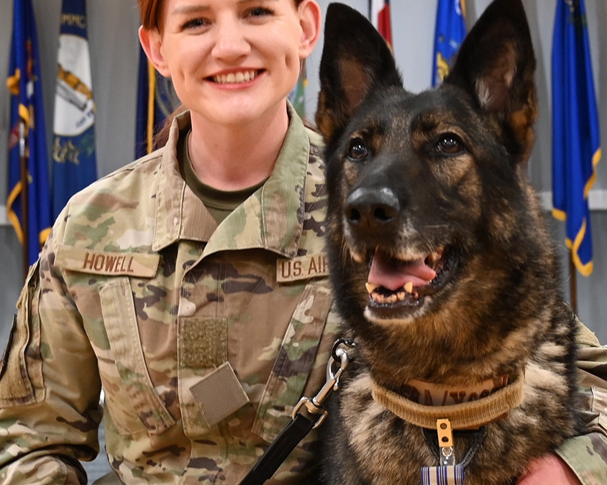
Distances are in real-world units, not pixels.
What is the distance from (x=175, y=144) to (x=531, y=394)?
2.29 ft

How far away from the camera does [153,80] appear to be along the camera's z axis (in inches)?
272

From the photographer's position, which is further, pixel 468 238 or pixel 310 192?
pixel 310 192

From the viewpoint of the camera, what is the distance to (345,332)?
1713 millimetres

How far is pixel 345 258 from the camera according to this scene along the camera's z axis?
4.98 feet

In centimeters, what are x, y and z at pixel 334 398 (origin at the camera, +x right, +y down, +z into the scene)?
(4, 22, 169)

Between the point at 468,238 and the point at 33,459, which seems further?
the point at 33,459

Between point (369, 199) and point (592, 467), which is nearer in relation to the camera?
point (369, 199)

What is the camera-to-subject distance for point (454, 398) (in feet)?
4.97

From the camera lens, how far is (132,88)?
741 centimetres

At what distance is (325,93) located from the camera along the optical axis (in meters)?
1.63

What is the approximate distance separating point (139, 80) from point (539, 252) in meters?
5.84

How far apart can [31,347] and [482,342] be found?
0.74 meters

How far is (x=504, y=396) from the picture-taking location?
1.52 m

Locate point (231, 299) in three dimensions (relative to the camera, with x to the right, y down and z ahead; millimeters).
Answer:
(-106, 84, 1781)

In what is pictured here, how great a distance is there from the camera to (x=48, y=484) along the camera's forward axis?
5.79 ft

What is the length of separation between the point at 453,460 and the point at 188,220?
1.87ft

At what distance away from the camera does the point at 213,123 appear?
1800mm

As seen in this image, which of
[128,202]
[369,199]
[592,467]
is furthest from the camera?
[128,202]

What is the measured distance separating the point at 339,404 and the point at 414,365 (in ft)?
0.64

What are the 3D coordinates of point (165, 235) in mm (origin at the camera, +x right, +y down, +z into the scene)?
(-208, -11, 1818)

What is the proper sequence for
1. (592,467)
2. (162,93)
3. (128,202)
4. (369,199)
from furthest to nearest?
(162,93) > (128,202) > (592,467) > (369,199)

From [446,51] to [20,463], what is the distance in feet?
18.3
